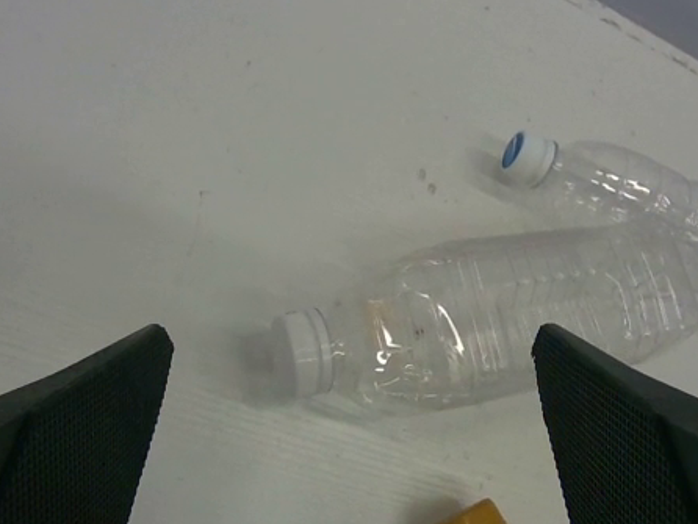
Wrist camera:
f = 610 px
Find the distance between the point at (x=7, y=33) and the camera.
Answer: 0.332 m
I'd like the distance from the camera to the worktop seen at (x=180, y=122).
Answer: 0.347 m
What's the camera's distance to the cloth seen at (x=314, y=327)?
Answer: not in this picture
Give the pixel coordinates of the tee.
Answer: no tee visible
